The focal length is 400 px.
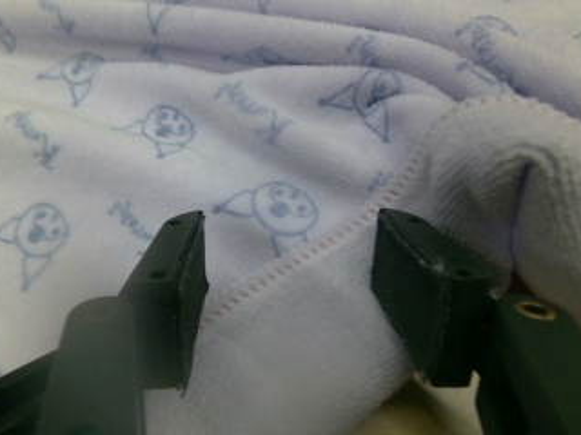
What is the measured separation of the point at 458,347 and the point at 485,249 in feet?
0.11

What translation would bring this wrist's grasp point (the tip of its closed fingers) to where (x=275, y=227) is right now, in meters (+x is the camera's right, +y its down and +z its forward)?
(-0.004, -0.003, 0.008)

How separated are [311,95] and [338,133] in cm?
2.5

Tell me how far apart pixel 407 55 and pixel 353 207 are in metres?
0.07

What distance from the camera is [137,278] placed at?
7.2cm

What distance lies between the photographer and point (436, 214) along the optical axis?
0.10 metres

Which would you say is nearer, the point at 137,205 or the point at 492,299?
the point at 492,299

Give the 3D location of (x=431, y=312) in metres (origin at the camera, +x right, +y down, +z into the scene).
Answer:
(0.026, 0.018, 0.075)

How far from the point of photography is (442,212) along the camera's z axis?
101 mm

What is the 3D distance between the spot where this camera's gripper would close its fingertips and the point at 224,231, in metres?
0.03

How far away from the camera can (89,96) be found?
0.561 feet

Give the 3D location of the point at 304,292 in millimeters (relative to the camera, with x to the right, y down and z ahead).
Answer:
(3, 18, 98)

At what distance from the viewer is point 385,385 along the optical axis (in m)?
0.09

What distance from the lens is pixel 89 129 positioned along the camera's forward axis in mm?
157

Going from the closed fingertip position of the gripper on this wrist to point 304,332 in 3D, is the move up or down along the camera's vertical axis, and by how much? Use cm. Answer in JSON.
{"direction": "down", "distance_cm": 2.1}

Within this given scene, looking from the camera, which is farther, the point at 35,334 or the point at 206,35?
the point at 206,35

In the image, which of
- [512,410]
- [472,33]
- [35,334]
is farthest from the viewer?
[472,33]

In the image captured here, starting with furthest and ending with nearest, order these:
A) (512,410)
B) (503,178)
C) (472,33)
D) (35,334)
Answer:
(472,33), (35,334), (503,178), (512,410)

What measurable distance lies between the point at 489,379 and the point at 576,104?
103 millimetres

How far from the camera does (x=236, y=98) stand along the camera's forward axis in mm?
159

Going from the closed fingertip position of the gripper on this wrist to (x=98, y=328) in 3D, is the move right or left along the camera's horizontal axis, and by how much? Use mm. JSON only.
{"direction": "left", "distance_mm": 29}

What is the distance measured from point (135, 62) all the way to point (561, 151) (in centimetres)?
16.8

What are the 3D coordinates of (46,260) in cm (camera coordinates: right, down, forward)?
(-8.2, 1.4, 12.6)

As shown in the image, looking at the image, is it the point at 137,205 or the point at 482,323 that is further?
the point at 137,205

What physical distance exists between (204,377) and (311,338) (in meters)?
0.03

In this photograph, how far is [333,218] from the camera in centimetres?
12.4

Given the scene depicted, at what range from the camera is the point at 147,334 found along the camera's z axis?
0.07m
